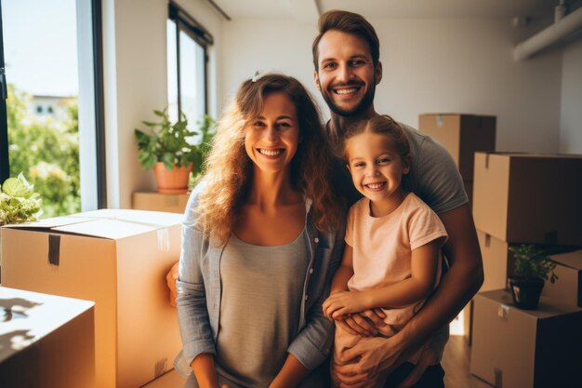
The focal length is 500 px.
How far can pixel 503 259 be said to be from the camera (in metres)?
2.97

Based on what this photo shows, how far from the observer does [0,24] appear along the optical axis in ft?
7.57

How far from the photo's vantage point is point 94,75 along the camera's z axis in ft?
10.6

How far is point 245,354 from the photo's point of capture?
1.44 meters

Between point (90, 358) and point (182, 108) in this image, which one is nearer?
point (90, 358)

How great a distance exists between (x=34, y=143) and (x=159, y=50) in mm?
2749

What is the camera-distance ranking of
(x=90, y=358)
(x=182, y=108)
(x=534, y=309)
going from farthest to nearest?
1. (x=182, y=108)
2. (x=534, y=309)
3. (x=90, y=358)

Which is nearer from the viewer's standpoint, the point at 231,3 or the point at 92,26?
the point at 92,26

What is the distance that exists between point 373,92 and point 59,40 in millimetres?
2878

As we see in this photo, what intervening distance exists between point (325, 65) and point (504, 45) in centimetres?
543

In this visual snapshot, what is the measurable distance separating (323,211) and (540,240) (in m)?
1.91

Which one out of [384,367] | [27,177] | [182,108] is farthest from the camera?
[27,177]

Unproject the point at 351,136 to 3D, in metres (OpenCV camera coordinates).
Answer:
(0.18, -0.17, 1.44)

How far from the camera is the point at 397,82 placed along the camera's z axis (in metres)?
6.27

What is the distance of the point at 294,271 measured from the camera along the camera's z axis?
4.70 ft

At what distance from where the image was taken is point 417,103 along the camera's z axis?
246 inches

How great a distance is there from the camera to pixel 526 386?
7.91 ft

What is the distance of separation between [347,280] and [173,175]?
7.58 feet

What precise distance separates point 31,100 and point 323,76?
4.69 meters

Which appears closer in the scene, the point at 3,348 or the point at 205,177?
the point at 3,348

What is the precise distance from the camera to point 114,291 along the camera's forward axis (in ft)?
5.47

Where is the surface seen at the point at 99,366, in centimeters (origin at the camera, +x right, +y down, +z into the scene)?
(-65, 58, 170)

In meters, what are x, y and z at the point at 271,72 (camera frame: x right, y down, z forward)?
(-0.06, -0.37, 1.54)
